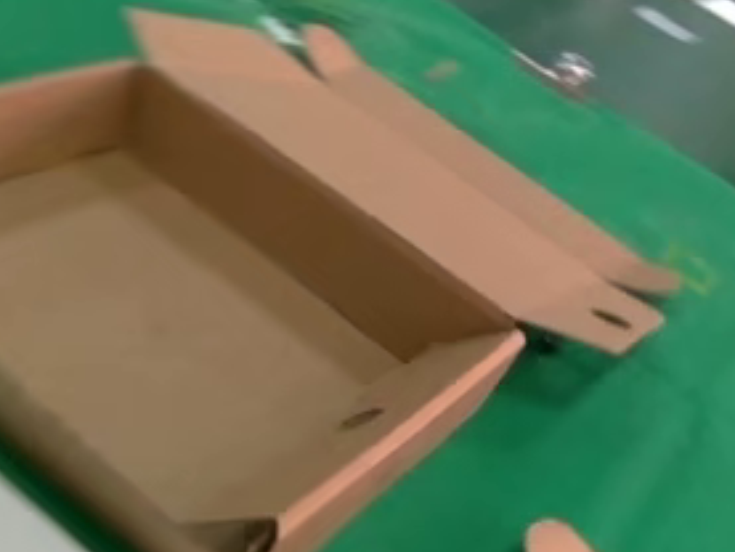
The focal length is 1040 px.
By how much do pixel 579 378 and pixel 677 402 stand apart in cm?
5.9

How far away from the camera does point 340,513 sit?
395 millimetres

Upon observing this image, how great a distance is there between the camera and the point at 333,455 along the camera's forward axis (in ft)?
1.309

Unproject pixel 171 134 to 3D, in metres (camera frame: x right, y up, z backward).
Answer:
(-0.097, 0.072, -0.552)

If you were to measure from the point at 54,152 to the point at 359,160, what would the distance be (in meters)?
0.151

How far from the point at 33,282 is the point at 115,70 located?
12.2 centimetres

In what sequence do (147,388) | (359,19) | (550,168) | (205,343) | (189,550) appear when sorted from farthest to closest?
1. (359,19)
2. (550,168)
3. (205,343)
4. (147,388)
5. (189,550)

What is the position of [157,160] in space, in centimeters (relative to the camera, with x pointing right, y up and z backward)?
(-10.6, 6.0, -56.1)

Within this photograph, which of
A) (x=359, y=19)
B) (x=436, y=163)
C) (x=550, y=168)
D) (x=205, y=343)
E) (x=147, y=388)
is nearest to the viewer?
(x=147, y=388)

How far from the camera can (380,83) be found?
0.720 m

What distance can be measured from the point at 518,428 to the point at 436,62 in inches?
14.54

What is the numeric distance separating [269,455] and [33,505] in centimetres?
9.4

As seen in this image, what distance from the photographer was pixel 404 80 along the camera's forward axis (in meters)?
0.740

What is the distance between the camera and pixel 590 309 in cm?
53.8

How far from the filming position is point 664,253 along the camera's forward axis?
0.671 meters

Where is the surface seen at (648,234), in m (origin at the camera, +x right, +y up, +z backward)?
(0.189, 0.028, -0.682)

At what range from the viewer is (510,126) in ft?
2.430

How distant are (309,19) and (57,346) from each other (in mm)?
387

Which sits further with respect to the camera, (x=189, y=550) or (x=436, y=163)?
(x=436, y=163)

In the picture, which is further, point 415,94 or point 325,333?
point 415,94

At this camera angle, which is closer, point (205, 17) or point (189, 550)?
point (189, 550)

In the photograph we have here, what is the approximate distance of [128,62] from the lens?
543mm

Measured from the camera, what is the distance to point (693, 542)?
0.470 meters
